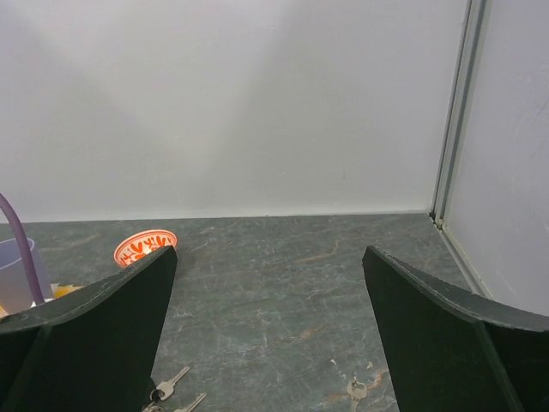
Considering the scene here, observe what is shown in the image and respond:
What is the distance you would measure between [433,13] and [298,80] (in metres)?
0.27

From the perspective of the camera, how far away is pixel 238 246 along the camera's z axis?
694 mm

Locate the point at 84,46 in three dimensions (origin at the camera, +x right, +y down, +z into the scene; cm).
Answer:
(-37.7, -32.0, 66.3)

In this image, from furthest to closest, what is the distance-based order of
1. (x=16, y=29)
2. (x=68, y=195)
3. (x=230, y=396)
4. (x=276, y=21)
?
(x=68, y=195), (x=16, y=29), (x=276, y=21), (x=230, y=396)

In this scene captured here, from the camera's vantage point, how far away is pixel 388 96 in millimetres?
667

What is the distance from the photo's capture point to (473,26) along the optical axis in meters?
0.58

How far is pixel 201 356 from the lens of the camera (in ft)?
1.55

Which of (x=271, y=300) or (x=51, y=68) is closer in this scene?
(x=271, y=300)

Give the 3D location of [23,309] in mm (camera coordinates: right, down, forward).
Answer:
(-395, 162, 525)

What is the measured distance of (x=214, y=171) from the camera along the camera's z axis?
77.7cm

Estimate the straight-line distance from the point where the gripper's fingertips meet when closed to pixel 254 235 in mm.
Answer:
577

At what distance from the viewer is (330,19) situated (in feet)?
2.00

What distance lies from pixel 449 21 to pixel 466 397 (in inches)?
27.54

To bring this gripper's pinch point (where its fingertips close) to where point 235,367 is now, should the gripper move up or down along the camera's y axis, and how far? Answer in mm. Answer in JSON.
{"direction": "down", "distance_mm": 197}

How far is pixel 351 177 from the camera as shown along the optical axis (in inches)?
29.84

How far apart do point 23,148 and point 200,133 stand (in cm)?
43.4

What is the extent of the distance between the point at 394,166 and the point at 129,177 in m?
0.61

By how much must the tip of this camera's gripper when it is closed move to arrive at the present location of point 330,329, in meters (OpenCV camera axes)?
(0.087, 0.160, 0.347)

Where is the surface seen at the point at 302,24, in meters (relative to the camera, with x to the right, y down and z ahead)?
(0.054, -0.337, 0.616)

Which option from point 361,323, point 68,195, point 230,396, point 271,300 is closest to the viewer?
point 230,396

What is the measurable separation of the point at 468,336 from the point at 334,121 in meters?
0.67

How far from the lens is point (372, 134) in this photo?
706 millimetres

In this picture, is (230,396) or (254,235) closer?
(230,396)

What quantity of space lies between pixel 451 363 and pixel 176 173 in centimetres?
76.7

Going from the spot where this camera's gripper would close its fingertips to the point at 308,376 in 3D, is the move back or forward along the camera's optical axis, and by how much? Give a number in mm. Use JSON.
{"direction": "forward", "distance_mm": 285}

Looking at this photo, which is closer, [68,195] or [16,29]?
[16,29]

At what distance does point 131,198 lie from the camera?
0.83 m
